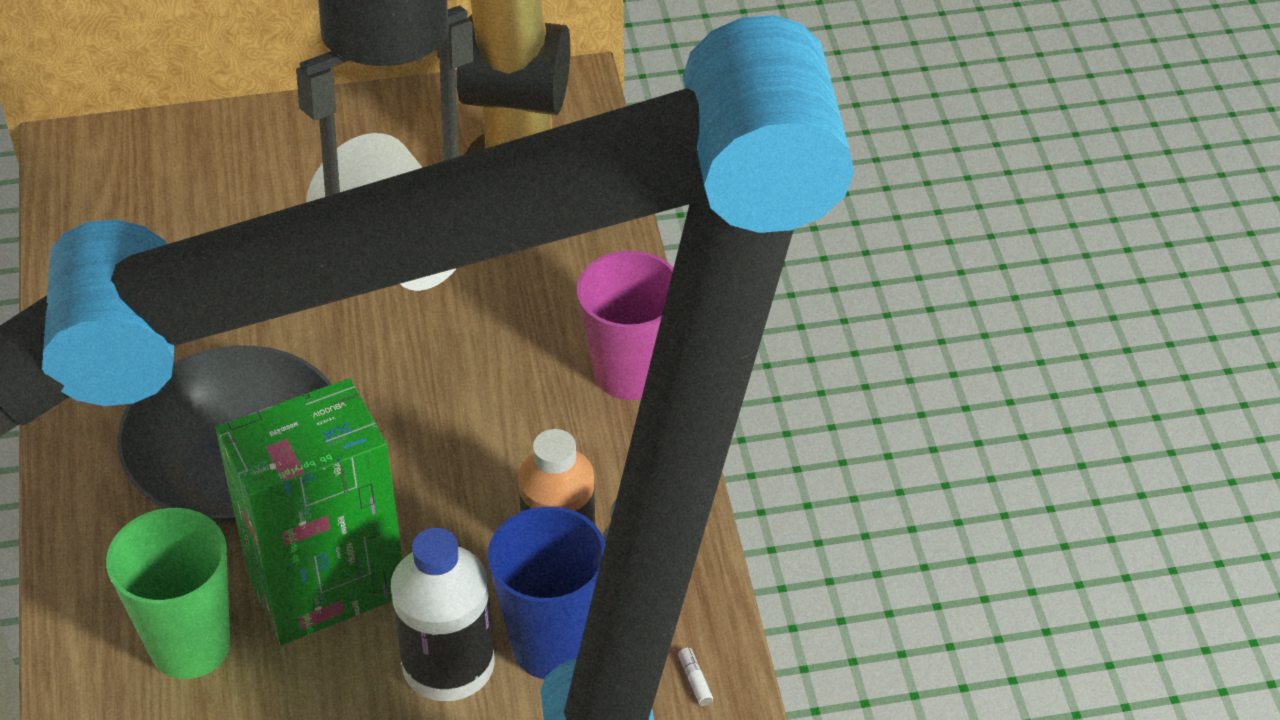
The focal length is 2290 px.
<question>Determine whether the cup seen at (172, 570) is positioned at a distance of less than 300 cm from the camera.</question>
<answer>Yep.</answer>
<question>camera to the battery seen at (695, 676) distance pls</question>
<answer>Roughly 160 cm.</answer>
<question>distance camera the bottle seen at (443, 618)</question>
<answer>Roughly 153 cm.</answer>
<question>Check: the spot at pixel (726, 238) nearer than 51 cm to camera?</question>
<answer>Nope.</answer>
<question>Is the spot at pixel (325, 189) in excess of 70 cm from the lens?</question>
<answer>Yep.</answer>
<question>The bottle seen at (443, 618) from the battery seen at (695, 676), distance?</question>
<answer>Roughly 19 cm.</answer>
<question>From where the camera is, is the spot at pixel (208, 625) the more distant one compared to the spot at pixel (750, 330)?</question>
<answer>Yep.</answer>
